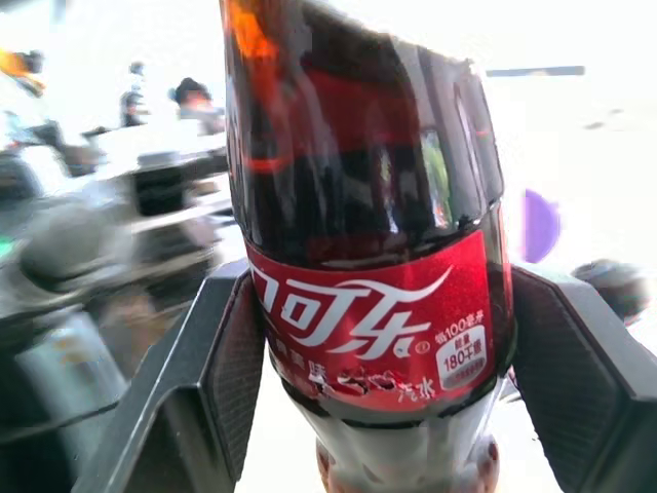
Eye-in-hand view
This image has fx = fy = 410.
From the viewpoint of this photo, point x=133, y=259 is twenty-one centimetres away.
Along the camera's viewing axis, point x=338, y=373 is seven centimetres out.
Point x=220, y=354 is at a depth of six centimetres.
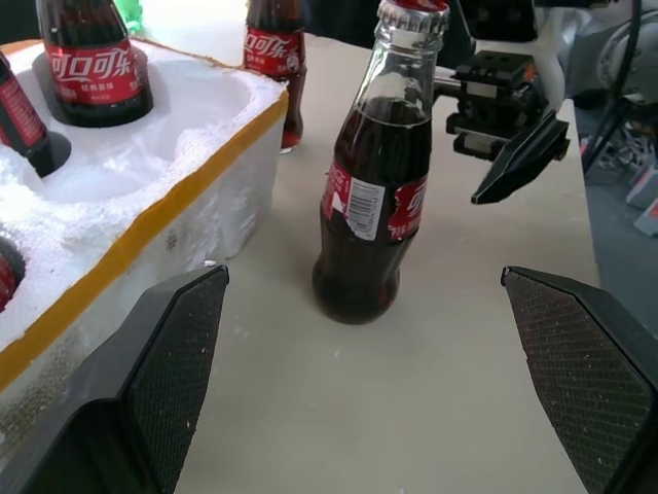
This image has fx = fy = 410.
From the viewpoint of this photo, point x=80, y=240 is sixteen centimetres away.
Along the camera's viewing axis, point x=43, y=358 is fifteen centimetres out.
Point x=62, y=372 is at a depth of sixteen centimetres.
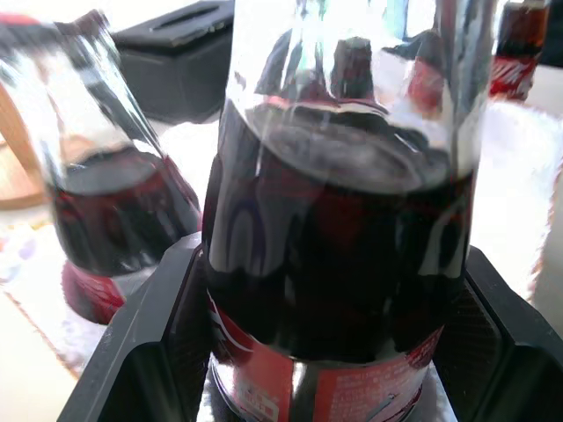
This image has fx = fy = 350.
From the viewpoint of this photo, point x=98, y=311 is twelve centimetres away.
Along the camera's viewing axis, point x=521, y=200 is sixteen centimetres out.
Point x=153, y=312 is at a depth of six centimetres.
